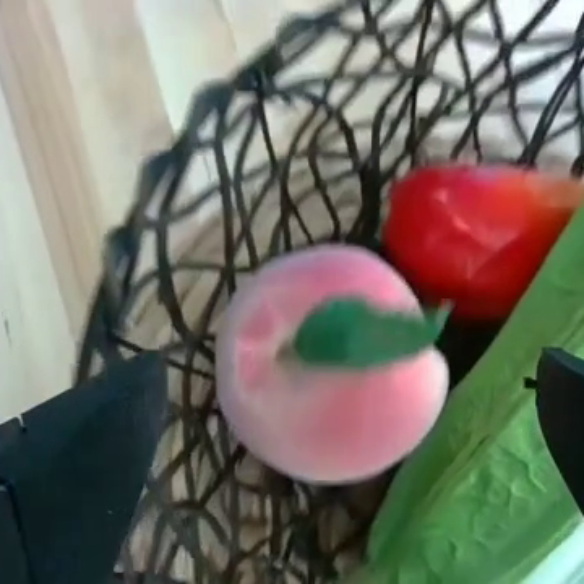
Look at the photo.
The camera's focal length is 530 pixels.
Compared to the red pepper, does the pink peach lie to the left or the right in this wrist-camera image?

left

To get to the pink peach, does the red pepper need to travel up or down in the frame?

down

